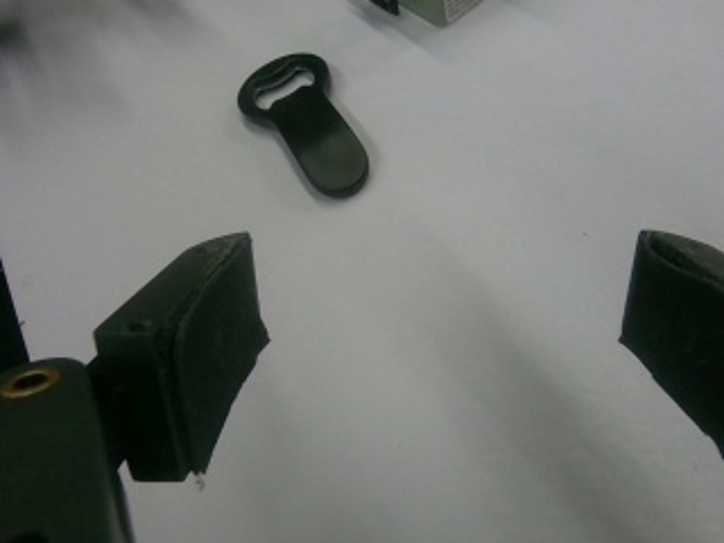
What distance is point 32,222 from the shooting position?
249mm

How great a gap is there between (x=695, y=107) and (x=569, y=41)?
2.47 inches

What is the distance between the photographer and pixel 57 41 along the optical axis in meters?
0.34

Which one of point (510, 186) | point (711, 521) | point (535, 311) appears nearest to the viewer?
point (711, 521)

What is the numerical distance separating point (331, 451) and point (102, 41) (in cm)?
29.9

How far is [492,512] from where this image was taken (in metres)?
0.13

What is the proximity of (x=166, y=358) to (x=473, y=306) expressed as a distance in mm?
112

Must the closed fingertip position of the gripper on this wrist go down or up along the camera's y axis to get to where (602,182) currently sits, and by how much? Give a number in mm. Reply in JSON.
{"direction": "up", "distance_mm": 39}

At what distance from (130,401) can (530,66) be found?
20.3 centimetres

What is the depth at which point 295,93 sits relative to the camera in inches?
8.88

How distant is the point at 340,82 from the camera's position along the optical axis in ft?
0.77

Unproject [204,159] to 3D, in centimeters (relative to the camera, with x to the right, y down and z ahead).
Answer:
(-7.2, -5.2, 23.5)

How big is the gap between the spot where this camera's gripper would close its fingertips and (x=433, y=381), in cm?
5.0

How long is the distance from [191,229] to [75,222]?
0.07 m

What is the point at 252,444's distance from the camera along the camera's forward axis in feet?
0.52

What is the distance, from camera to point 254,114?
229 millimetres

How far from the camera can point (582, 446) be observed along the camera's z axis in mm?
130

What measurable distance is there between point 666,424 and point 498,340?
51 millimetres

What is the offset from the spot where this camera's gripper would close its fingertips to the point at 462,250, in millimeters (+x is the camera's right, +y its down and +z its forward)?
(17, -14, 61)

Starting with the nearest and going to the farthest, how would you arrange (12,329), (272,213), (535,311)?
(535,311)
(272,213)
(12,329)

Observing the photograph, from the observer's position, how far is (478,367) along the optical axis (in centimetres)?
15.0

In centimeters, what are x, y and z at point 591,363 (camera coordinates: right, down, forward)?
(6.8, 2.7, 14.0)

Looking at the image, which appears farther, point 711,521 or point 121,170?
point 121,170

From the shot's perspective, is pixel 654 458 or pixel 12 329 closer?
pixel 654 458

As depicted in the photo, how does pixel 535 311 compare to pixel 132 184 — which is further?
pixel 132 184

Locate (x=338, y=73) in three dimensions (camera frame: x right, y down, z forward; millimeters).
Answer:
(-11, -96, 239)

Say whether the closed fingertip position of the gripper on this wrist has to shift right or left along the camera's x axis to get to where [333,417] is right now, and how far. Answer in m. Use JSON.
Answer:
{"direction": "left", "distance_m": 0.028}
